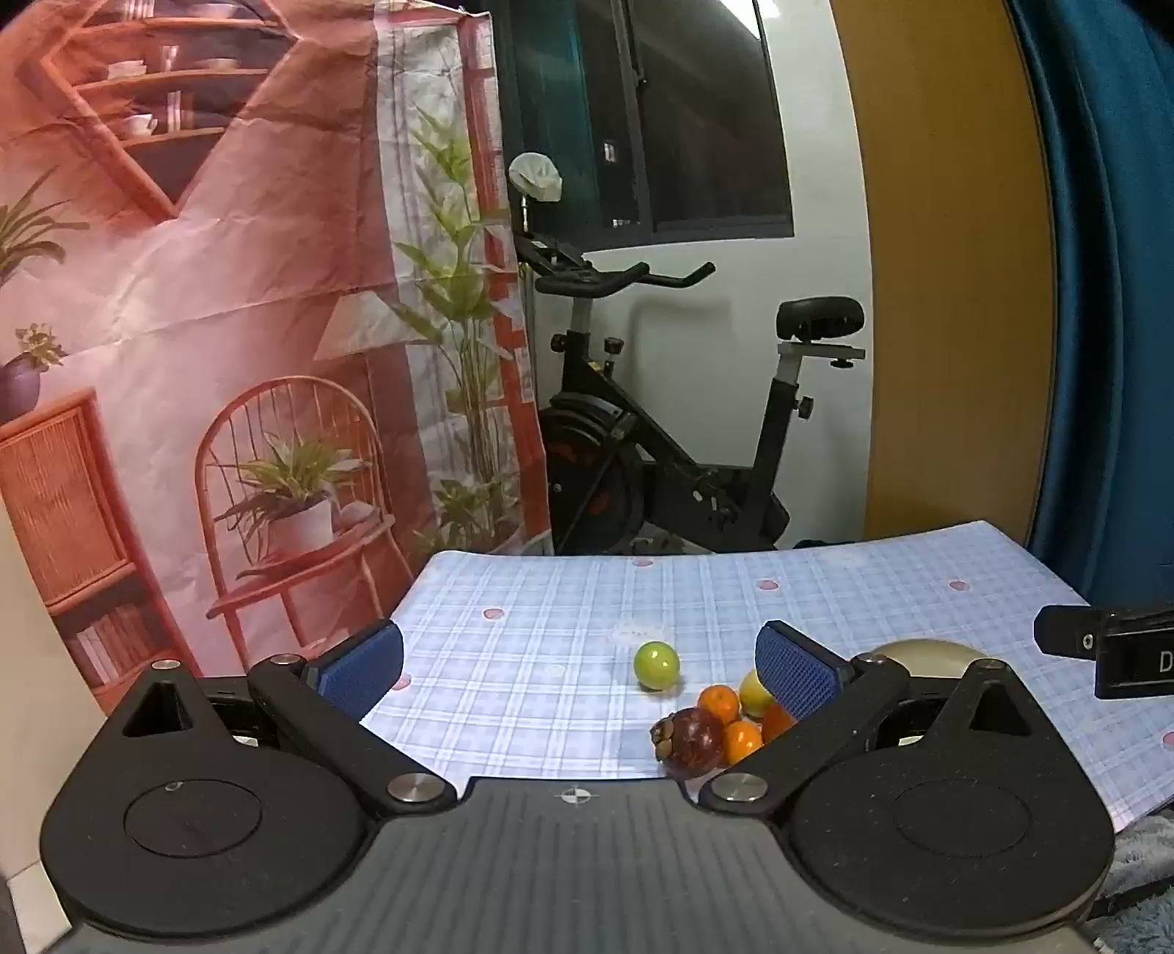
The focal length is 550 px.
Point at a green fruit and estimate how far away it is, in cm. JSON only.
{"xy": [658, 664], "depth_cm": 47.4}
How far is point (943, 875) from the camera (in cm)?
3.6
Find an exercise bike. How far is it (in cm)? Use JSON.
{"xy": [617, 475], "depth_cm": 145.7}
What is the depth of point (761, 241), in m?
1.277
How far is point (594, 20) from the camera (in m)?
1.413
